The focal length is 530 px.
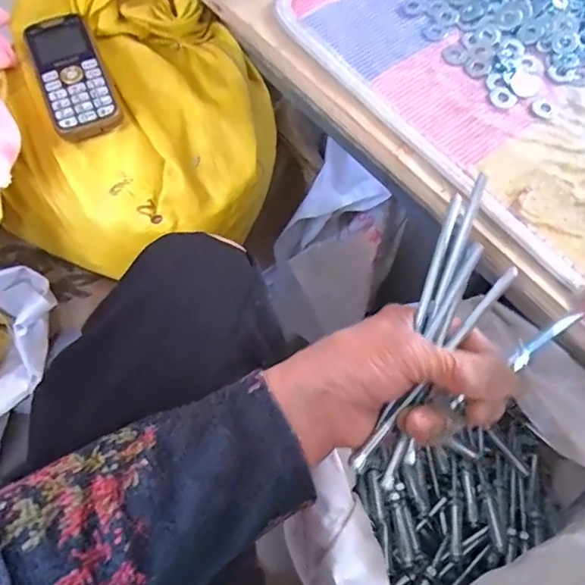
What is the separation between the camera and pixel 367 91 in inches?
15.63

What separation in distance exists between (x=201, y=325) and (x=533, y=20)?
0.352 meters

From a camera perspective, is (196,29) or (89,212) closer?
(89,212)

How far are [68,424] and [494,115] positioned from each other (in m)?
0.367

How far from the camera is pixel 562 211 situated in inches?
13.68

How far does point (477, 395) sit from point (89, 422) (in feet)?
0.801

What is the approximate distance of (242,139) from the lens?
1.628 feet

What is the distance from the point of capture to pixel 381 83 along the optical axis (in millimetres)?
398

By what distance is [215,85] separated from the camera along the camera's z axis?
52.7cm

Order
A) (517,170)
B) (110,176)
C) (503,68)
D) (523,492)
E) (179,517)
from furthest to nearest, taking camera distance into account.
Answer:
(523,492), (110,176), (503,68), (517,170), (179,517)

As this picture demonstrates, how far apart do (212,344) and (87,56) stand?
0.304m

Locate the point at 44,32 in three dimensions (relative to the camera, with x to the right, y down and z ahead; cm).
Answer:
(-22.7, -23.8, 48.3)

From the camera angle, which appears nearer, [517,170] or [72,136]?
[517,170]

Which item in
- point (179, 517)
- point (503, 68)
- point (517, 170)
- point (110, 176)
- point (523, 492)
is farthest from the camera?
point (523, 492)

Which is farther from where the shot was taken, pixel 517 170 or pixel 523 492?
pixel 523 492

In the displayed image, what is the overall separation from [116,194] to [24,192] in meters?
0.088

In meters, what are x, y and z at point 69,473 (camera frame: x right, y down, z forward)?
(-0.124, 0.101, 0.295)

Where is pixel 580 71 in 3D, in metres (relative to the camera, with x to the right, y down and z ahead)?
(0.220, -0.168, 0.403)

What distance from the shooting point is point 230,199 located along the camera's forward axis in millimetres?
485

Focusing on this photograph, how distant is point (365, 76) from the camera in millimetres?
401

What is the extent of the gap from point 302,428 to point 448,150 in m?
0.217

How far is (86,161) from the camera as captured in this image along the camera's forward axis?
46.5 centimetres

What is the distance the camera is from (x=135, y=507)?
0.909 feet
